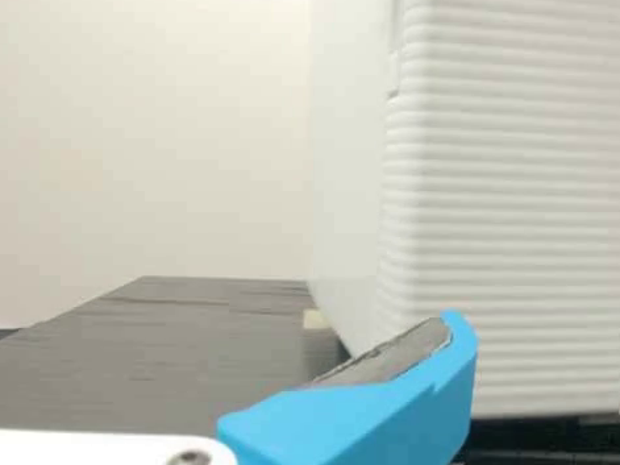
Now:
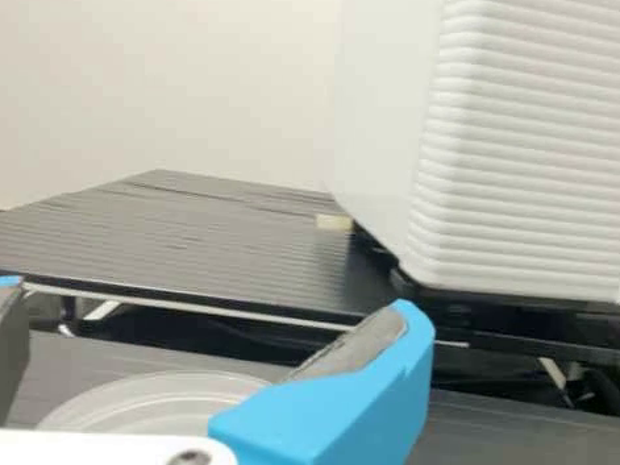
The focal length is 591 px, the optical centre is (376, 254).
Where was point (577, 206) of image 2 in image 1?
[556, 308]
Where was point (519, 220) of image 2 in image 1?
[494, 331]
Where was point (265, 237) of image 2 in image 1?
[246, 349]
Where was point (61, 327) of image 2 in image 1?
hidden
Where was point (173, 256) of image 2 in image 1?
[139, 388]
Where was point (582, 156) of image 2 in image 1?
[553, 254]
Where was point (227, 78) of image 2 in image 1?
[211, 180]
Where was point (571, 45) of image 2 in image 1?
[523, 140]
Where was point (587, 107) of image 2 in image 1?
[551, 202]
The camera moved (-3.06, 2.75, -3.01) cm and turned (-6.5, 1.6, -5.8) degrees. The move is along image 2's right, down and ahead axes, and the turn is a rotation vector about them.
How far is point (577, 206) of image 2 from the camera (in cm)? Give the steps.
In image 1: (556, 308)
Lens distortion: small
Without the rotation = (556, 308) rotated by (6.5, -1.6, 5.8) degrees = (534, 258)
Shift in y = 258 - 206 = 52 px
Pixels from centre = 258 - 254 = 4 px
Depth = (focal length * move down - pixels from centre * move ahead) / shift = (591 * 2.75 - 4 * (-3.01)) / 52 = (1625.25 - (-12.04)) / 52 = 1637.29 / 52 = 31.5 cm
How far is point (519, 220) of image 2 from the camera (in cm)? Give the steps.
In image 1: (494, 331)
Lens distortion: small
Without the rotation = (494, 331) rotated by (6.5, -1.6, 5.8) degrees = (471, 274)
Shift in y = 274 - 220 = 54 px
Pixels from centre = 274 - 254 = 20 px
Depth = (focal length * move down - pixels from centre * move ahead) / shift = (591 * 2.75 - 20 * (-3.01)) / 54 = (1625.25 - (-60.2)) / 54 = 1685.45 / 54 = 31.2 cm
